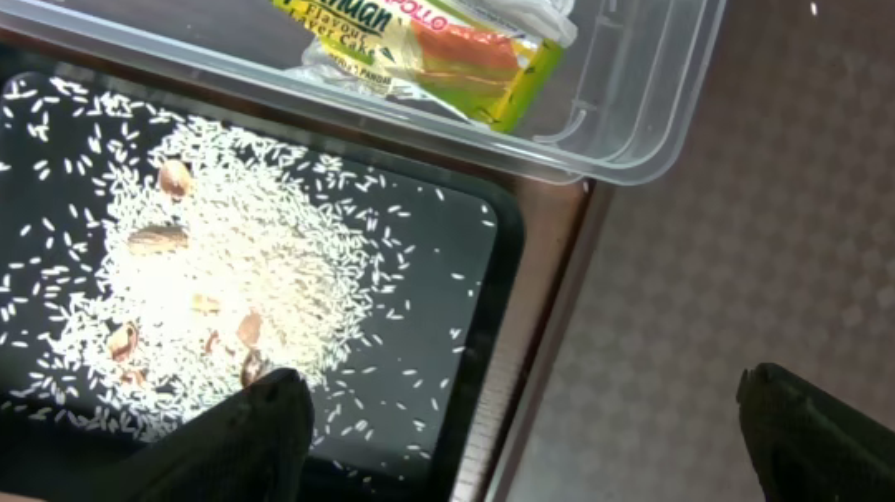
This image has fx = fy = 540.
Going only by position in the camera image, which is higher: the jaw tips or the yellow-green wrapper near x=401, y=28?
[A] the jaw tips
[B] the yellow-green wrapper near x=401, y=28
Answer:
B
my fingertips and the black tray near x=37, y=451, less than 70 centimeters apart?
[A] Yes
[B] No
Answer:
A
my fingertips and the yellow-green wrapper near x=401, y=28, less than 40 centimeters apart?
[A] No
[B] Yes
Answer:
B
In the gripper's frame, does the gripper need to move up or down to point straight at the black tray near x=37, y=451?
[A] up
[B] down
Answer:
B
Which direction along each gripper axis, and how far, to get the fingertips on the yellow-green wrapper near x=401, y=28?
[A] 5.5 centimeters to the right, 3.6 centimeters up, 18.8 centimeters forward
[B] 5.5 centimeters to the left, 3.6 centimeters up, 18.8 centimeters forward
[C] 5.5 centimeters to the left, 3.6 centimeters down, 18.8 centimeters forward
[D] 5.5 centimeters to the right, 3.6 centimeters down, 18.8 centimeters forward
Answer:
B
